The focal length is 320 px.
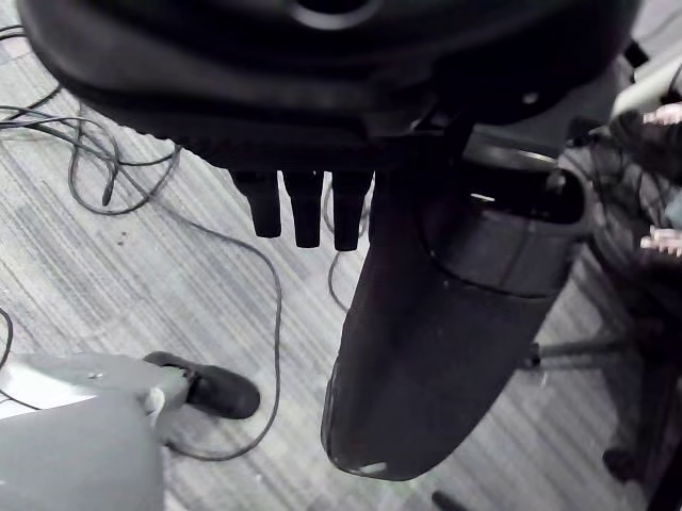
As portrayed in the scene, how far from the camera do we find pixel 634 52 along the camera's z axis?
43.95 inches

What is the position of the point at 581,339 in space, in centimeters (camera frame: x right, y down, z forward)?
(57.5, 18.3, 83.3)

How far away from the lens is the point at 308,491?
1.864 ft

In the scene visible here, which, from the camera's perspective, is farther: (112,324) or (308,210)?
(112,324)

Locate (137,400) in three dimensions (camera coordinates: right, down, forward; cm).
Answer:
(-19.7, 12.0, 29.1)

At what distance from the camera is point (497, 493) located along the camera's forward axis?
0.658m

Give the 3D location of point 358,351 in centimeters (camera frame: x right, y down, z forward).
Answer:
(0.0, 2.3, 8.7)

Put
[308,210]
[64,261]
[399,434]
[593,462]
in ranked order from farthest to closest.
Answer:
[593,462] > [64,261] > [308,210] > [399,434]

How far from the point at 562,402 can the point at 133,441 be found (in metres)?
0.842

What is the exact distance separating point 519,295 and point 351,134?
0.151 ft

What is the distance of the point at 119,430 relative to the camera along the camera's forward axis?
236 mm

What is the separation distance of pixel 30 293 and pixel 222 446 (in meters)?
0.394

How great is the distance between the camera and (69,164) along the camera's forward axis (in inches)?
22.35

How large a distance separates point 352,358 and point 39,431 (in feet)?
0.760

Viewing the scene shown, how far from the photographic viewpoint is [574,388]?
30.50 inches

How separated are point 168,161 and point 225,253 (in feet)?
0.686

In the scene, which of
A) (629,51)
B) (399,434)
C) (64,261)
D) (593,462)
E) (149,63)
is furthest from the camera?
(629,51)

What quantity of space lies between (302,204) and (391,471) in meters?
0.114

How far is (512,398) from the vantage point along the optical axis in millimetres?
720

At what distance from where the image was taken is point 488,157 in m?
0.058

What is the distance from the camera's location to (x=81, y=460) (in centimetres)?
19.9

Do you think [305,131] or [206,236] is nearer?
[305,131]

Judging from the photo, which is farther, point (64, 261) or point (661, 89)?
point (661, 89)
